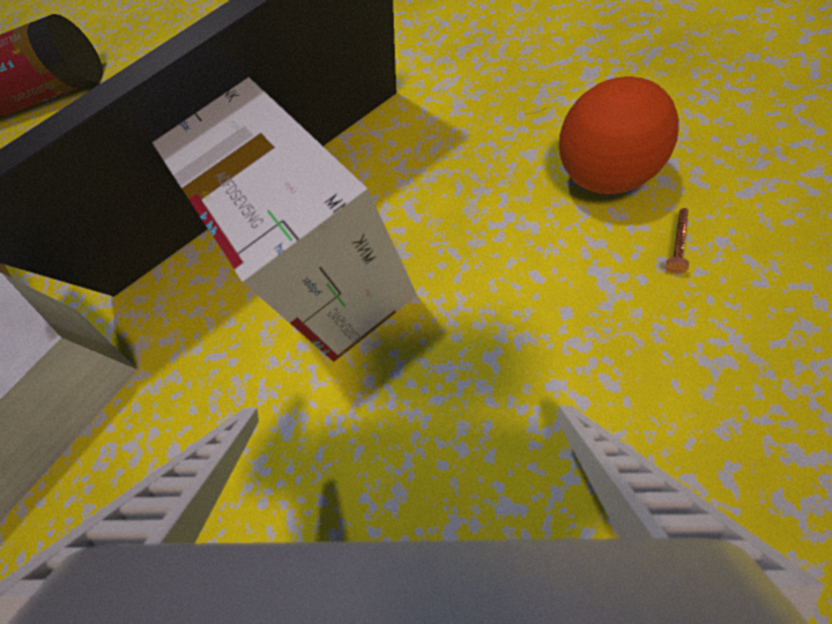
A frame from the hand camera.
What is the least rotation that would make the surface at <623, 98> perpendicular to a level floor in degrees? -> 79
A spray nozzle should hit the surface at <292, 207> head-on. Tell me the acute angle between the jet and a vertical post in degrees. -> 0
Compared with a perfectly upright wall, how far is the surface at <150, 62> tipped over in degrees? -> 67
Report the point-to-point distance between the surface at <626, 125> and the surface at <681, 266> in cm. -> 5.0
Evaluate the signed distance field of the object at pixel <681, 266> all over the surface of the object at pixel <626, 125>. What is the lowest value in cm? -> 1.5
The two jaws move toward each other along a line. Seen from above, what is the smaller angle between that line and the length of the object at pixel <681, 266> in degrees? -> 70
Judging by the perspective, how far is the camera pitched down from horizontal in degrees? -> 60
